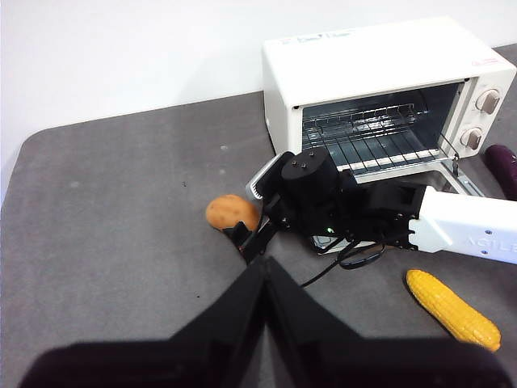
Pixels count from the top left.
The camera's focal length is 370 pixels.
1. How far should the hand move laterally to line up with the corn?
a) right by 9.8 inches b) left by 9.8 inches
a)
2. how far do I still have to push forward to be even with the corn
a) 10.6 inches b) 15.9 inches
a)
